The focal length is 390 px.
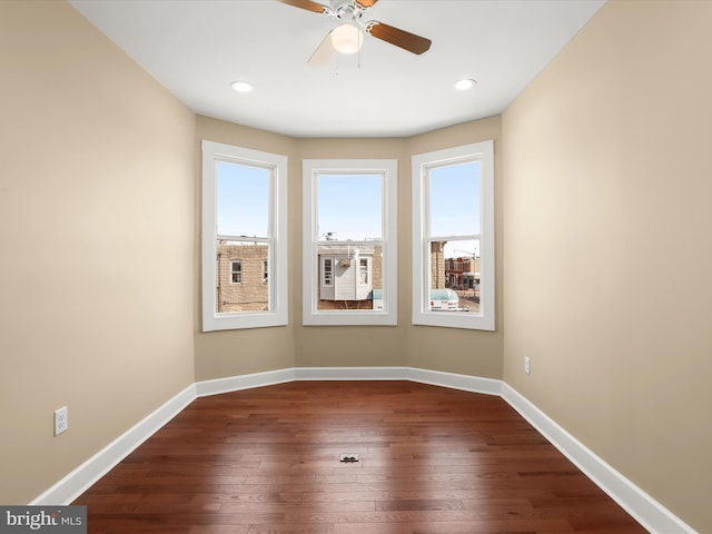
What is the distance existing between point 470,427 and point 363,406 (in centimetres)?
91

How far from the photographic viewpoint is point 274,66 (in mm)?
2793

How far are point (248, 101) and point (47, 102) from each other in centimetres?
164

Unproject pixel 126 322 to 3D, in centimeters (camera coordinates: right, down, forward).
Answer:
(-154, 37, 264)

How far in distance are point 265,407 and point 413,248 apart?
2141 mm

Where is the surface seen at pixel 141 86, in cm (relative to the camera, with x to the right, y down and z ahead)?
(-154, -130, 283)

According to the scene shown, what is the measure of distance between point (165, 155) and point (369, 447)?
8.95 ft

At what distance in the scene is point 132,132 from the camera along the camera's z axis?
2.74m

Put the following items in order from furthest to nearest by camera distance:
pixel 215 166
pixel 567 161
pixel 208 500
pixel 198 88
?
pixel 215 166 > pixel 198 88 > pixel 567 161 > pixel 208 500

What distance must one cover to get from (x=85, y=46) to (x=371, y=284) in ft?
10.0

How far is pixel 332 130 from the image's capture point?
4.04 m

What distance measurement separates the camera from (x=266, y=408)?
11.1ft

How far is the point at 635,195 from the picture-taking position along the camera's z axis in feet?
6.39

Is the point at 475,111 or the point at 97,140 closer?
the point at 97,140

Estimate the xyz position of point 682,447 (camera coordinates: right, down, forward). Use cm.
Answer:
(139, 77, 167)

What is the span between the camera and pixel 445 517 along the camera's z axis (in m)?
1.90

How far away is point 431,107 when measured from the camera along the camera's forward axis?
350 centimetres

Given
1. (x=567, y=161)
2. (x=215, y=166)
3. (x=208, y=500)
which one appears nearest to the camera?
(x=208, y=500)

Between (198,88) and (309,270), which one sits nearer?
(198,88)

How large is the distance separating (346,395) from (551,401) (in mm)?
1755

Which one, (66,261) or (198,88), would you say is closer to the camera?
(66,261)

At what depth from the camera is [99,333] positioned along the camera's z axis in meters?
2.38

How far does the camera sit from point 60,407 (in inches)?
81.2
